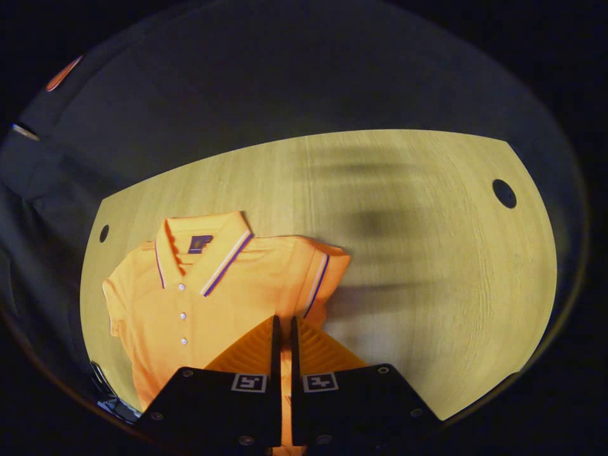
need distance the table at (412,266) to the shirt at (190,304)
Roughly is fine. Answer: 266 mm
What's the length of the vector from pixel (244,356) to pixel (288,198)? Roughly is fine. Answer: 211 mm
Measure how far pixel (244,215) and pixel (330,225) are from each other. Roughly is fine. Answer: 113 mm
